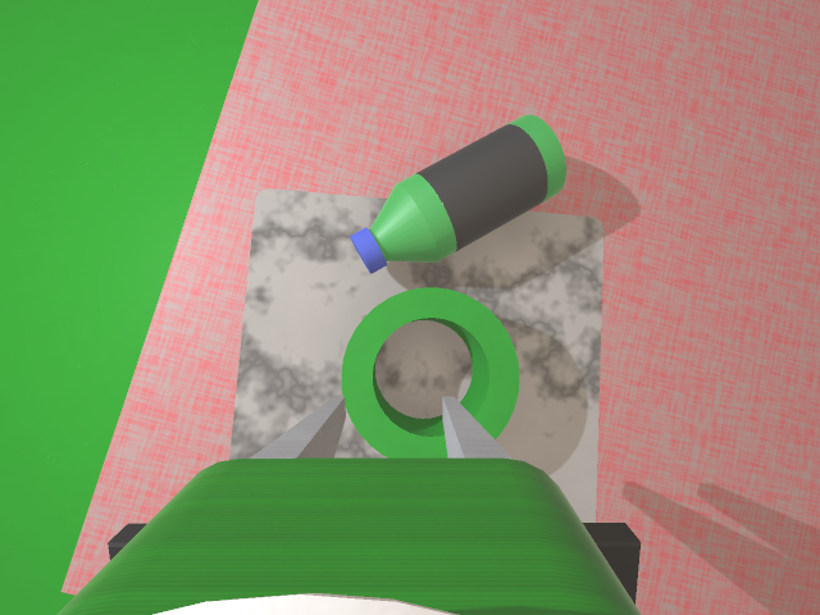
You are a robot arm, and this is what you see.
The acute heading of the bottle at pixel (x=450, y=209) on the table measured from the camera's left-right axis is 30 deg.
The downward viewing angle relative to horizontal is 85 deg.
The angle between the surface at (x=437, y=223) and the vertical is 66 deg.
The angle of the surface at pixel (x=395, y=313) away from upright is 90 deg.
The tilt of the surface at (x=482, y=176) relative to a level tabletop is 0 deg.
